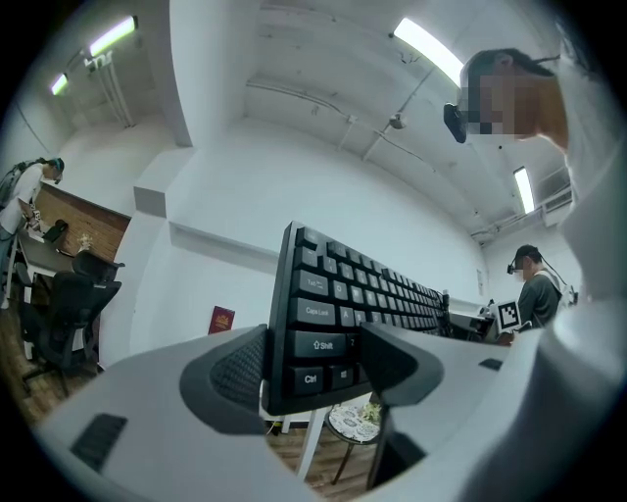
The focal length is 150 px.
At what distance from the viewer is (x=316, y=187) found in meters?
0.654

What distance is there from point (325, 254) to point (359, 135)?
78.2 cm

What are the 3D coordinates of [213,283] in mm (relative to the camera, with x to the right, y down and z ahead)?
(-448, 145, 578)

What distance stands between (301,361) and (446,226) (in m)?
1.121

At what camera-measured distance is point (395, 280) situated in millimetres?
151

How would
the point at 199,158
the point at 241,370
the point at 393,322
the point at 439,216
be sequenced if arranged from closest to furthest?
1. the point at 241,370
2. the point at 393,322
3. the point at 199,158
4. the point at 439,216

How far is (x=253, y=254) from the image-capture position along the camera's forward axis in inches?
24.49

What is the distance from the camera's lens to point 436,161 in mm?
553

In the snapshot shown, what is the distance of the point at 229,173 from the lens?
587 millimetres

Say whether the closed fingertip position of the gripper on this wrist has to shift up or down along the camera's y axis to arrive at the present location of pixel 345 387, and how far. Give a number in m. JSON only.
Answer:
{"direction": "down", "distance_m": 0.045}

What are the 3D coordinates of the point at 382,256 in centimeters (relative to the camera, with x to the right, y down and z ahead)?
(34.0, 2.4, 69.1)

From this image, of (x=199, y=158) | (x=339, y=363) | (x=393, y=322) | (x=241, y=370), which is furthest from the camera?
(x=199, y=158)

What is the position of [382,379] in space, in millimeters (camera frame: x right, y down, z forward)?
(44, 83, 72)

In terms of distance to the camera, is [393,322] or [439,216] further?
[439,216]

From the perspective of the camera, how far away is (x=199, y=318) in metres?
0.558

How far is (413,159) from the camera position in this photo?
24.07 inches

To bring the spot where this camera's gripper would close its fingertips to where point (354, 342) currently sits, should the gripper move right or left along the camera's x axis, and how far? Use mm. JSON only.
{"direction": "right", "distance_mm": 23}

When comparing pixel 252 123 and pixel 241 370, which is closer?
pixel 241 370

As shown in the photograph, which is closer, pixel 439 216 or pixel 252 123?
pixel 252 123

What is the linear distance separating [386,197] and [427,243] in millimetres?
362

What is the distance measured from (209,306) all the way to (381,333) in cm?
73.4

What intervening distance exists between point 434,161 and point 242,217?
38.74 inches

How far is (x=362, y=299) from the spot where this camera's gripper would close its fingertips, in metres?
0.037

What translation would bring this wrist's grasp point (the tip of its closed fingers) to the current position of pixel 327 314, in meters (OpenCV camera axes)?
(0.002, -0.008, -0.008)

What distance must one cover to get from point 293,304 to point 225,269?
623 millimetres

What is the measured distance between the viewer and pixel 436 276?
73.5 cm

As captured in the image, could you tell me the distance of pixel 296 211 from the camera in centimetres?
63.7
